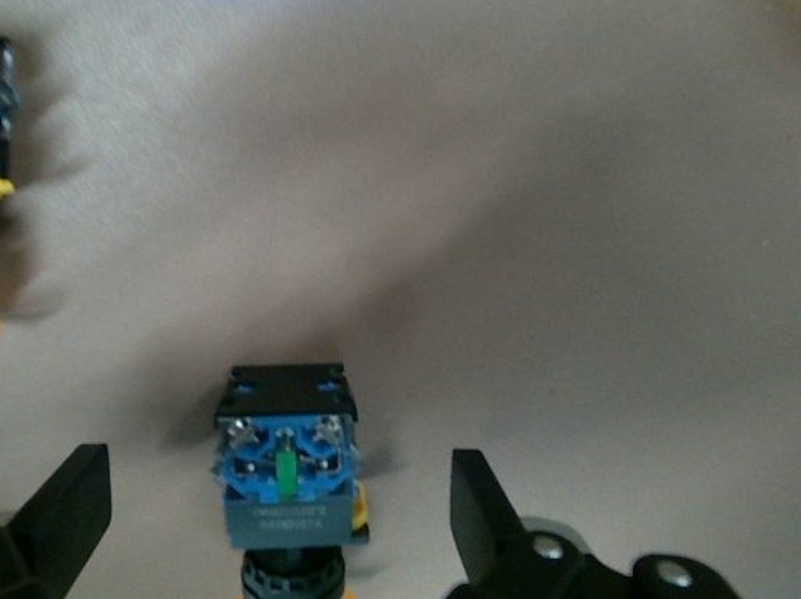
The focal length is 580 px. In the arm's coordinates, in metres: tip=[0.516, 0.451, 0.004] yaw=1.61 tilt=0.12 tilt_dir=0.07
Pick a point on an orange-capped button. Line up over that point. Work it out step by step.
Orange-capped button: pixel (287, 473)
Where the gripper would land: (285, 460)
Offset right in the image ≈ 0.001 m
Offset up in the image ≈ 0.009 m, after correcting for the viewing angle (in raw pixels, the point is below the landing spot)
Image right, in the arm's axes = (cos(yaw), sin(yaw)) = (cos(1.61), sin(1.61)) = (-0.039, 0.999)
Image up, in the arm's axes = (-sin(yaw), cos(yaw)) = (-0.999, -0.039)
Move = offset right × image right + offset up × image up = 0.001 × (-0.039, 0.999) + 0.009 × (-0.999, -0.039) = (-0.009, 0.001) m
New position = tip + move = (0.516, 0.451) + (-0.009, 0.001) = (0.507, 0.452) m
Length of the move = √((-0.009)² + 0.001²) = 0.009 m
Lined up before moving (within 0.02 m)? 0.009 < 0.02, so yes
